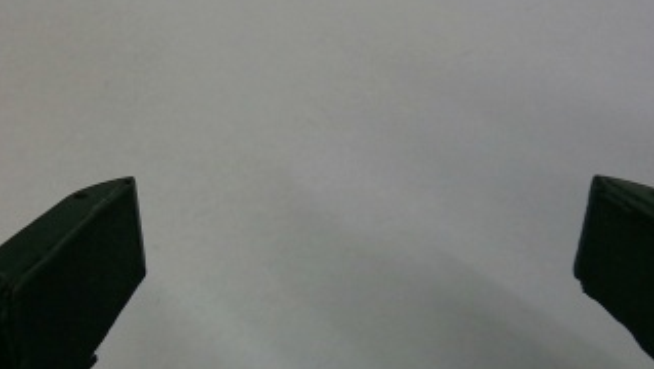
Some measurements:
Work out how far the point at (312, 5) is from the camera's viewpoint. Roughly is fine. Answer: The z-distance from the camera to the point at (312, 5) is 210 millimeters.
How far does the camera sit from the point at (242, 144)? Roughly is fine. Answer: The distance between the lens and the point at (242, 144) is 170 millimeters.
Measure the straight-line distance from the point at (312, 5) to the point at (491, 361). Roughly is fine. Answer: Measured point to point, the point at (312, 5) and the point at (491, 361) are 168 millimeters apart.
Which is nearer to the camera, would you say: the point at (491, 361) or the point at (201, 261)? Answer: Of the point at (201, 261) and the point at (491, 361), the one nearer the lens is the point at (491, 361).
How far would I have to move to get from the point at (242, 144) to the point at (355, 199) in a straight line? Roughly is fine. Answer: In the real scene, the point at (242, 144) and the point at (355, 199) are separated by 50 millimeters, point to point.
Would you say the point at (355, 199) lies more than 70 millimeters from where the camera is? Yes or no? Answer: yes
